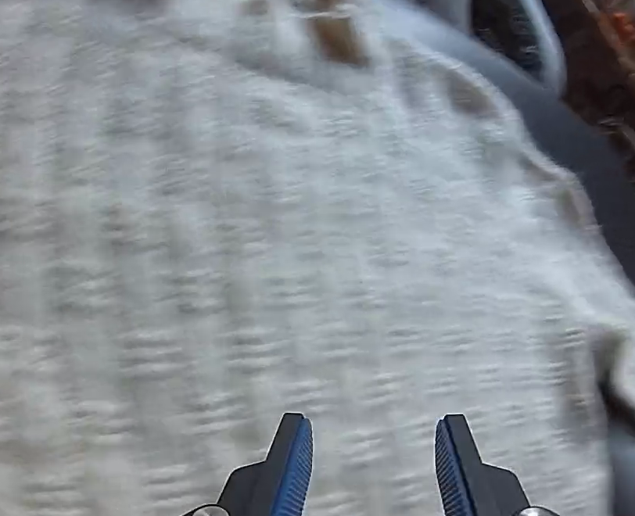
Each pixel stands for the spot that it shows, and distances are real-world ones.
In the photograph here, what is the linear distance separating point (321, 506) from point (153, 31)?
0.177 m

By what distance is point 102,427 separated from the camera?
0.365ft

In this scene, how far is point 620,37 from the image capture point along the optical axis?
0.971 metres

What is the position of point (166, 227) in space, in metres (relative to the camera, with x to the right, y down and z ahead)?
(-0.046, -0.009, 0.141)

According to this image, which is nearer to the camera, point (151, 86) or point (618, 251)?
point (151, 86)

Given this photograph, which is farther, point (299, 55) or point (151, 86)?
point (299, 55)

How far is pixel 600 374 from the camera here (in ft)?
0.886

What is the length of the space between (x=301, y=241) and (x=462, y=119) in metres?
0.153

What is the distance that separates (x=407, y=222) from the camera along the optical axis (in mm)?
210

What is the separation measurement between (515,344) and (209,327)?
0.161 m

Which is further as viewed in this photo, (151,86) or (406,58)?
(406,58)

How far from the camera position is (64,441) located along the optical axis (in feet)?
0.341

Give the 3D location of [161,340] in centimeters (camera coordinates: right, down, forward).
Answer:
(-4.4, 2.2, 12.9)

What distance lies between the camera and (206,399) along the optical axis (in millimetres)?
131

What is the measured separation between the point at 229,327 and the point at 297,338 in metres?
0.025

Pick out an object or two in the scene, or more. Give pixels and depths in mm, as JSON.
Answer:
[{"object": "cream sweater", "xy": [110, 223], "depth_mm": 130}]

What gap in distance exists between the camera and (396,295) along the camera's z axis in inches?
7.48

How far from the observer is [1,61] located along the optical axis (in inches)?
4.69
